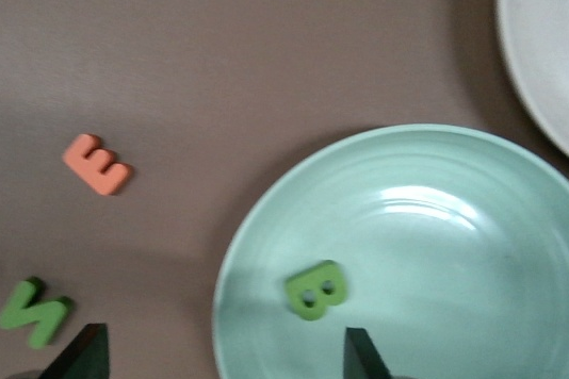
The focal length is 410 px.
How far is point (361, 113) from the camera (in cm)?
22.0
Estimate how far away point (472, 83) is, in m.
0.22
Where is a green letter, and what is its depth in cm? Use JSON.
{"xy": [22, 310], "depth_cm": 22.9}
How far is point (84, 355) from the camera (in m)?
0.13
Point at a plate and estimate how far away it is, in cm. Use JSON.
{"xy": [454, 232], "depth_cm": 21.8}
